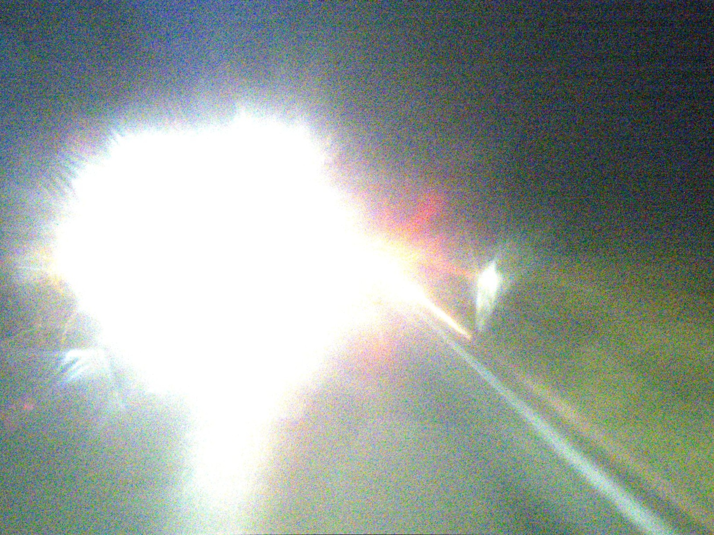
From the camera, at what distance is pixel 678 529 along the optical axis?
8.07 meters

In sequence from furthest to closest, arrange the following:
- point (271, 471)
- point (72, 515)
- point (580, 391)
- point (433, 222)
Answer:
point (433, 222) → point (580, 391) → point (271, 471) → point (72, 515)

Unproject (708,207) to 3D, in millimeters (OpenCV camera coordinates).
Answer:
(6762, -1148, 29399)

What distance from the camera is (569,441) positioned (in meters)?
11.7

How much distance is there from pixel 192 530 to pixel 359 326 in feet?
65.3

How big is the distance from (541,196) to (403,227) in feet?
82.8

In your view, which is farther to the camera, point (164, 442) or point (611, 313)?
point (611, 313)

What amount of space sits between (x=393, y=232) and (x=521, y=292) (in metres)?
3.27

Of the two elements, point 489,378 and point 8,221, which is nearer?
point 489,378

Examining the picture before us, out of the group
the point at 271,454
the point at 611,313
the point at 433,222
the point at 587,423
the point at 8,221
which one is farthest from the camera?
the point at 8,221

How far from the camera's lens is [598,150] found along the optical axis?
1557 inches

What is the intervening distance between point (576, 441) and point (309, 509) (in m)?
3.88

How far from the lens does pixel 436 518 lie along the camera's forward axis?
8.63 metres

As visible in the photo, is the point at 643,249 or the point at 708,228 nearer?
the point at 708,228

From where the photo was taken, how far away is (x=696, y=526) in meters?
8.30

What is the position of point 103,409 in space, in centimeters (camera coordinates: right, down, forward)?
(-217, 121, 1310)

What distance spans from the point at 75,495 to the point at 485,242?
17.5 metres

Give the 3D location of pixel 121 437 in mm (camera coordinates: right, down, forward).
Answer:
(-1824, 1308, 11857)

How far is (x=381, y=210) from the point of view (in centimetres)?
2849

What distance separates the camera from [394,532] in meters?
8.06

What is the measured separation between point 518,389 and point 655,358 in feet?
8.43

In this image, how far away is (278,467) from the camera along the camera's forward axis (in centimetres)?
1035

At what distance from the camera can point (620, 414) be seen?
11640 mm
